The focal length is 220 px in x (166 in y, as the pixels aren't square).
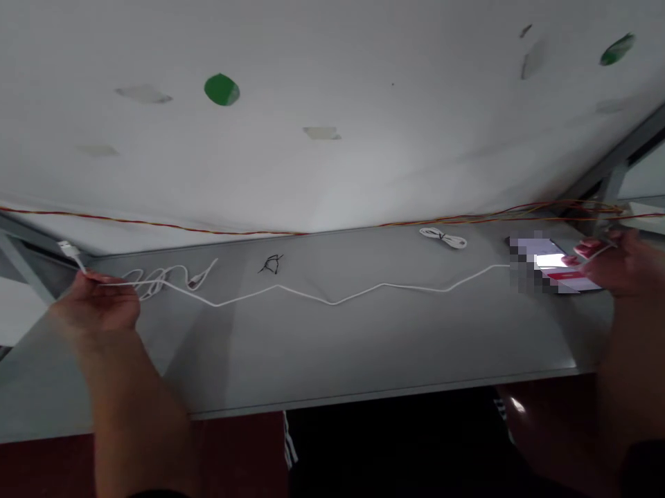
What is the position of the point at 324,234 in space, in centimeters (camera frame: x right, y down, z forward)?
(-1.9, -4.4, 52.1)

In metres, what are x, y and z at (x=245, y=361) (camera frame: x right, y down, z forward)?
(-0.133, 0.229, 0.348)

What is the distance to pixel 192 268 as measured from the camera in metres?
0.49

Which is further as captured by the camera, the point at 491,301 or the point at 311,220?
the point at 311,220

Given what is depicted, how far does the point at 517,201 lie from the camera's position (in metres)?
0.48

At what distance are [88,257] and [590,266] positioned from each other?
40.47 inches

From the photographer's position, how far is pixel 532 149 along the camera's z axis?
0.39 meters

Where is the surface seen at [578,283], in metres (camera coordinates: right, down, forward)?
(0.422, 0.078, 0.364)

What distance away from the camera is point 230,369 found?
34.1 cm

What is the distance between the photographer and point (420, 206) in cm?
49.9

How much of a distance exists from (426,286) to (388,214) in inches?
9.09

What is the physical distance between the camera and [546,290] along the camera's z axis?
381mm

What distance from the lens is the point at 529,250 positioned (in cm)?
42.1

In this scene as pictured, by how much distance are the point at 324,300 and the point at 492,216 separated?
0.45 m

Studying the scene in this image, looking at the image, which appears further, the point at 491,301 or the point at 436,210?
the point at 436,210

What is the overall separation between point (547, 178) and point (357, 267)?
45.7 cm

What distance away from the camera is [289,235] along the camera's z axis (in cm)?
52.9

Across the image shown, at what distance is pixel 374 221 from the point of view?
1.686 feet

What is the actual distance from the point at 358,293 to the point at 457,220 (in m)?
0.33

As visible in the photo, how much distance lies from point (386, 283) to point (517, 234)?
1.123 ft
